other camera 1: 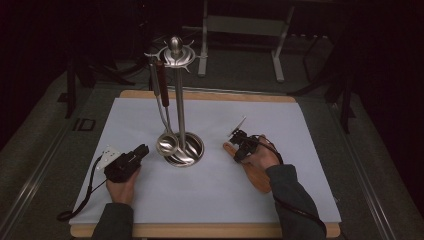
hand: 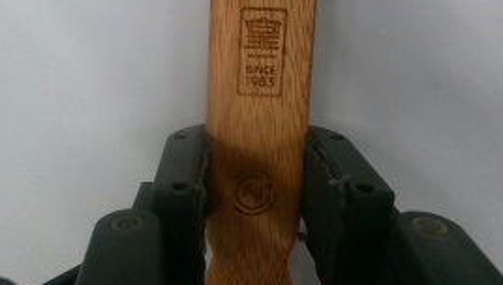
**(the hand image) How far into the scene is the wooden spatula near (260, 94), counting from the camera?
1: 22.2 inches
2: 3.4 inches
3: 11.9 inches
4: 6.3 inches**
2: 3.4 inches

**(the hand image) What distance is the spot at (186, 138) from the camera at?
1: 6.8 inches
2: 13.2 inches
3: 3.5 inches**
3: 3.5 inches

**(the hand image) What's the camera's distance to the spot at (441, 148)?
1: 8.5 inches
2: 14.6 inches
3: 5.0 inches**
3: 5.0 inches

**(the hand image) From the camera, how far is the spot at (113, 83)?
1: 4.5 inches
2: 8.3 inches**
1: 4.5 inches

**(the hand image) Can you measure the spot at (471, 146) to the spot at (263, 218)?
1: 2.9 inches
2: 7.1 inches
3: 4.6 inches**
1: 2.9 inches

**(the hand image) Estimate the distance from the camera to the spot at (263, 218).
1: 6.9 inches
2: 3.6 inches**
2: 3.6 inches

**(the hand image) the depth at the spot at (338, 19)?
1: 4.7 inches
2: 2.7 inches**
1: 4.7 inches

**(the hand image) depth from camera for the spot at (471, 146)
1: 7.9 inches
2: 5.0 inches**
2: 5.0 inches

